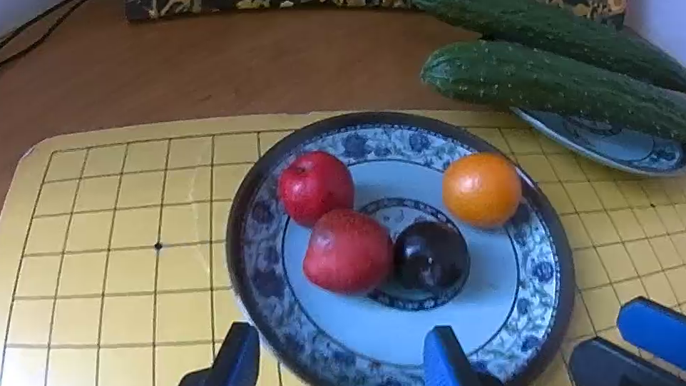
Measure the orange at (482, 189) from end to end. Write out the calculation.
Actual size ≈ 3.2 cm
Opposite edges: (482, 153), (482, 227)
Apparent size = 227 - 153 = 74 px
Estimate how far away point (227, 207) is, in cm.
19.2
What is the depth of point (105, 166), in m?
0.199
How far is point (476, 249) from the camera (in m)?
0.188
